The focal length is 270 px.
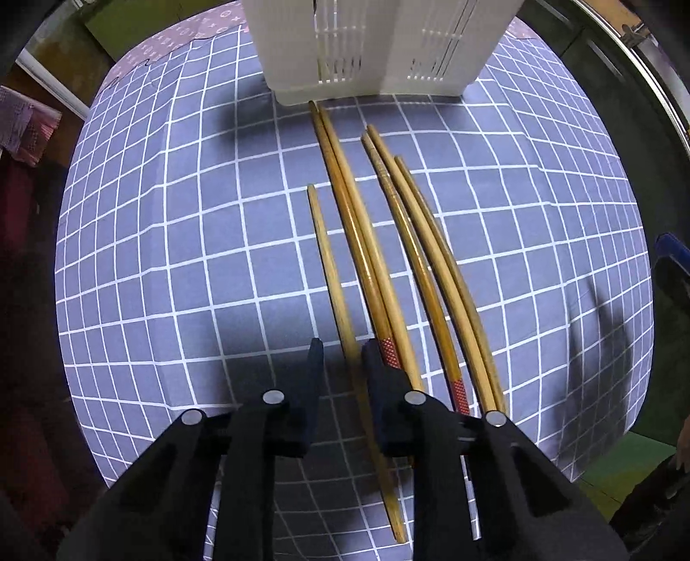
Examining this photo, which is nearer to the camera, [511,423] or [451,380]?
[511,423]

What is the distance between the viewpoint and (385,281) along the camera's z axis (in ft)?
0.42

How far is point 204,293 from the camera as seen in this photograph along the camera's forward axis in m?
0.13

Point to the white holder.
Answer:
[380, 48]

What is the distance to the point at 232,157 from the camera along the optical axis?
138 mm

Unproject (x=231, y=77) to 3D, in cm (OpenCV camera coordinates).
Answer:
(-8.5, -15.8, 14.4)

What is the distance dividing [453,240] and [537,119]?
15.5 centimetres

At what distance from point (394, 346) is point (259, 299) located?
0.237 feet

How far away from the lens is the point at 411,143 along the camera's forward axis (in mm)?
140

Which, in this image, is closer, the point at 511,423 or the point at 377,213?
the point at 511,423

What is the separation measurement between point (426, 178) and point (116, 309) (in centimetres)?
21.5

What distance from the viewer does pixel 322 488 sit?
0.12 m

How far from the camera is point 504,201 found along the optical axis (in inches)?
5.43

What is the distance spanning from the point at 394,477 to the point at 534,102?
12.23 inches

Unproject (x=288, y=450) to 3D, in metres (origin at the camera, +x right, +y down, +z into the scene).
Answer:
(-0.015, 0.047, 0.063)

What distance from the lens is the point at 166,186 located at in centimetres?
13.7

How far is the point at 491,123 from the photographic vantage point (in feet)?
0.47
